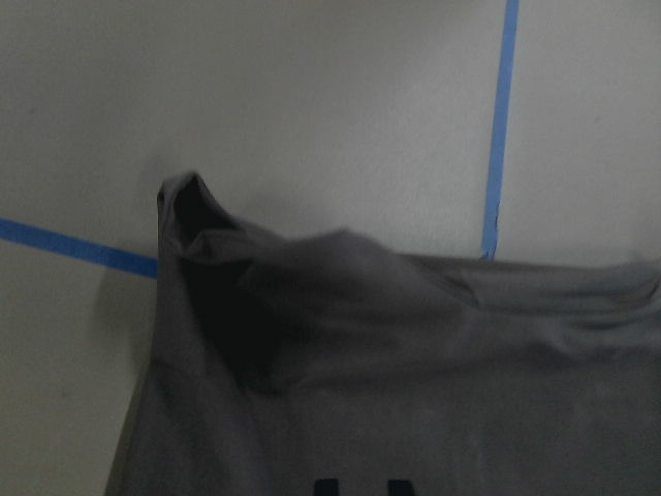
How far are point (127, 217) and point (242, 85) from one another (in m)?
0.113

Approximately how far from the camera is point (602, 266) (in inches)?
13.96

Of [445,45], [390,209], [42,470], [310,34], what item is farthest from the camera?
[445,45]

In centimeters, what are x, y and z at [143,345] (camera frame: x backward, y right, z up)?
(-24.4, -9.6, -4.8)

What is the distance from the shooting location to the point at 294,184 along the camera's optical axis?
298 mm

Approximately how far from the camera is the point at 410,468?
26.4cm

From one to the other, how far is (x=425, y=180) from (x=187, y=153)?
0.157 meters

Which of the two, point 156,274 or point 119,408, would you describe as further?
point 156,274

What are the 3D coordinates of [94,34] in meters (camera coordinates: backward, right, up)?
(-0.287, -0.142, 0.130)

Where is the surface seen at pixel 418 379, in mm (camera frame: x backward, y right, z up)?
(-279, 51, -75)

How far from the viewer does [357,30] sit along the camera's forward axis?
351mm

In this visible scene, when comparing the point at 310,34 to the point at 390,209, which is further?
the point at 310,34

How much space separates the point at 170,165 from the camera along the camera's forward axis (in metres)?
0.277

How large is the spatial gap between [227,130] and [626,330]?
293 mm

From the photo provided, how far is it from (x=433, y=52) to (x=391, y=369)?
0.798ft

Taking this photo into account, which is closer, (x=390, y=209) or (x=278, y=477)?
(x=278, y=477)

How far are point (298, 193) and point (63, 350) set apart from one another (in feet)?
0.500

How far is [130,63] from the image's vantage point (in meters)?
0.289

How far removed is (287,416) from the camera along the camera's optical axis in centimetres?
25.6

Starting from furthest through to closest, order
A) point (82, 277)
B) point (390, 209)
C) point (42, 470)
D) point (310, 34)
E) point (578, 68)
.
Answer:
point (578, 68) > point (310, 34) > point (390, 209) > point (82, 277) > point (42, 470)

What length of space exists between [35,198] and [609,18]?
0.503 m

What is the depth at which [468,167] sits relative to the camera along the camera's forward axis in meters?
0.345

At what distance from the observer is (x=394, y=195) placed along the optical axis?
0.318 meters
